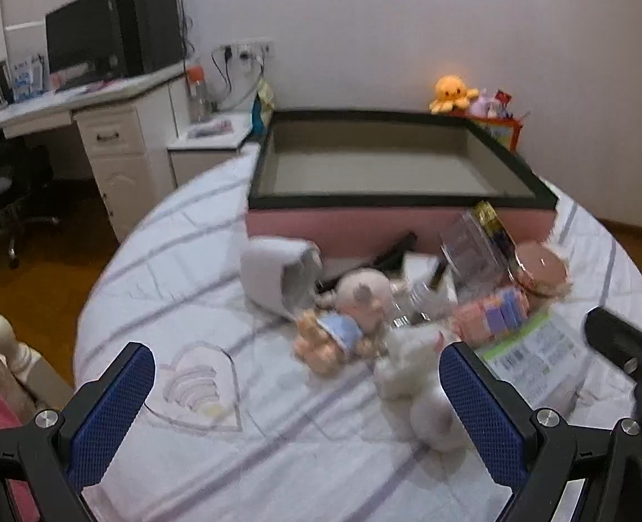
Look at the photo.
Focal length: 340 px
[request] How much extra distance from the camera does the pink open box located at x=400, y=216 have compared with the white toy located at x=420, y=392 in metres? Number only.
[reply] 0.101
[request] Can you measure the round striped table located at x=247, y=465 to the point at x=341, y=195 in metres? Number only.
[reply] 0.190
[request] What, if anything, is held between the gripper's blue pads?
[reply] Nothing is held between them; the gripper is open.
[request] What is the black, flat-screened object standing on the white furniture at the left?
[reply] It is a computer monitor.
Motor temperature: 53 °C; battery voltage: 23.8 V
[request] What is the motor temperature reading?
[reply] 53 °C
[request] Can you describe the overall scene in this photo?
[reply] A round table covered with a white striped cloth holds a pile of small toys and other items in front of a pink box with a dark rim. Behind it are a plain pale wall and, to the left, a white desk with a monitor. Parts of a robot gripper with blue pads show at the lower edges.
